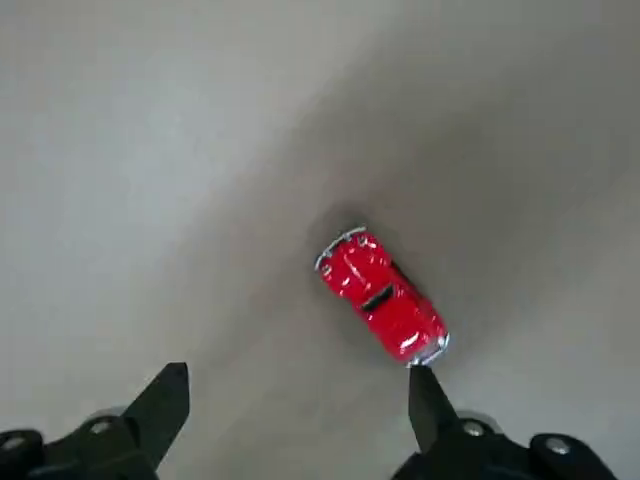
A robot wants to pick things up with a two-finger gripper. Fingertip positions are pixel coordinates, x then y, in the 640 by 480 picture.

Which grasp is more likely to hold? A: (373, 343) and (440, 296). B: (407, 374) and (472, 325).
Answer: A

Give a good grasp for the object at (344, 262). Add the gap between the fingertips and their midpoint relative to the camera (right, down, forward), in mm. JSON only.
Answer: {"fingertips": [[354, 325], [421, 271]], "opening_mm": 62, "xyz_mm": [47, 38, 278]}

